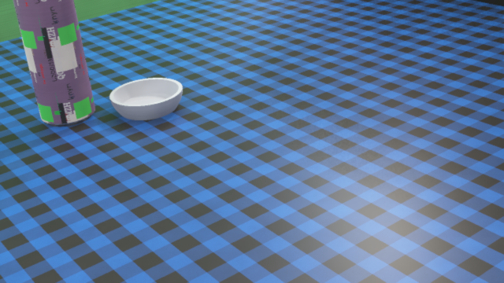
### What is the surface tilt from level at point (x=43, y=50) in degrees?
90°

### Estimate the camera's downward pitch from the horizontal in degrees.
26°

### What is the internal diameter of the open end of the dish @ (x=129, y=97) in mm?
65 mm

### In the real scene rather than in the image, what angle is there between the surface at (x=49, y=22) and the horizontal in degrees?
90°

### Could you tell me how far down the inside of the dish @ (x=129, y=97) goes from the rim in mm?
14 mm

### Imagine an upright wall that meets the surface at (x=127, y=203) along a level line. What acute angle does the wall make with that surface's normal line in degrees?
0°

